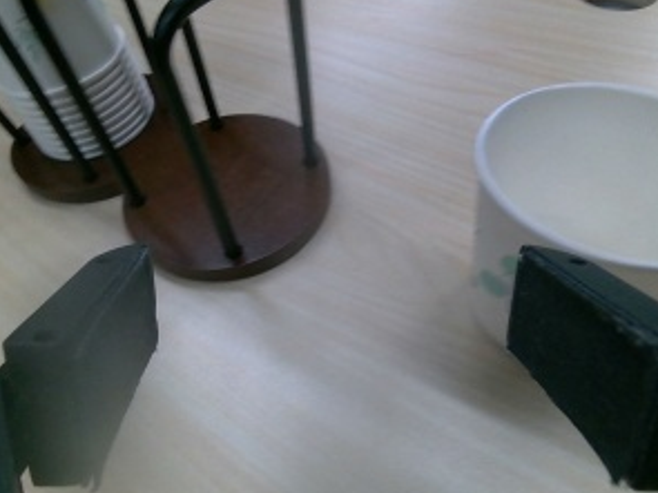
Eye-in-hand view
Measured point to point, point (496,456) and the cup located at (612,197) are 99mm apart.
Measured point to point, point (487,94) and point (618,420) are 244mm apart.
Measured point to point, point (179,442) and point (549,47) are 303mm apart.
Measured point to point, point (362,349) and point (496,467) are 62mm apart.
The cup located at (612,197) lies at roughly 179mm from the camera.
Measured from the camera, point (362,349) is 198mm away.
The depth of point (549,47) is 308mm.
